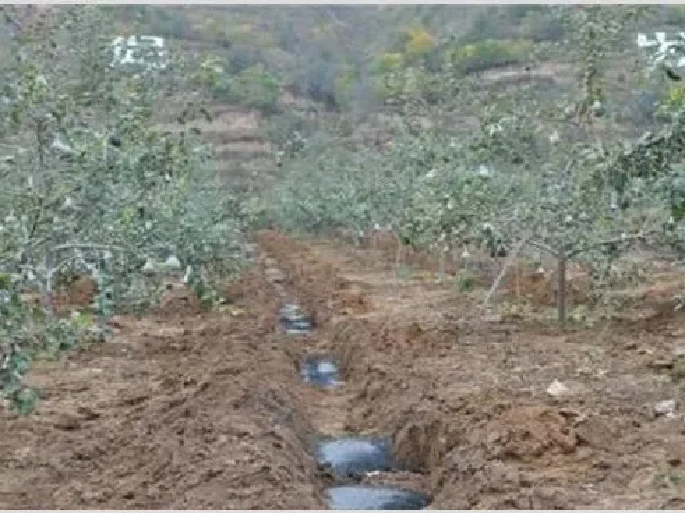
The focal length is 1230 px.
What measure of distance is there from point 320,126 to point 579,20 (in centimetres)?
4128

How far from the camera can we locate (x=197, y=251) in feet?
51.8

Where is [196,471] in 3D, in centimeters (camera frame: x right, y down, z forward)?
(-82, 121, 693)

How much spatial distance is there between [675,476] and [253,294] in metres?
12.8

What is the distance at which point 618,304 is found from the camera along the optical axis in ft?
48.4

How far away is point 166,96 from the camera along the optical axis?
14.9 meters

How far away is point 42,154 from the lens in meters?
11.7

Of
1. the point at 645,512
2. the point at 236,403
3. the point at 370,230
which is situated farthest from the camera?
the point at 370,230

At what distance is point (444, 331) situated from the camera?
44.4ft

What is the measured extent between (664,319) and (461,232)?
2.43 metres

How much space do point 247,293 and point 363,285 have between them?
2716 mm

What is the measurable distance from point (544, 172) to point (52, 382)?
6.09 meters

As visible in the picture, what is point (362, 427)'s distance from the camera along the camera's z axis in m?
9.57

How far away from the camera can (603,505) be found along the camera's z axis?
639 cm

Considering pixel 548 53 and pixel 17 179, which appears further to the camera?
pixel 548 53

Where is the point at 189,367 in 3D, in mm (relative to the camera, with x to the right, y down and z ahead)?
(-1381, 998, 11093)

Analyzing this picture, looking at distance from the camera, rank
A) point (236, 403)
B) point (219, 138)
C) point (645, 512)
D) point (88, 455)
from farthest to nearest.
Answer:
point (219, 138) > point (236, 403) > point (88, 455) > point (645, 512)

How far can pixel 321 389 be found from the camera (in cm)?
1128

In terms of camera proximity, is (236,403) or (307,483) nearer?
(307,483)

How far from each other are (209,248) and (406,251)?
11.8 metres

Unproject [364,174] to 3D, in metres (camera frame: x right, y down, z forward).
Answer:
(0.53, -1.94, 29.38)

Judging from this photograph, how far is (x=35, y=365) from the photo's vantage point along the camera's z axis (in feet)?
36.9

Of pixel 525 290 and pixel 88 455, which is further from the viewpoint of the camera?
pixel 525 290
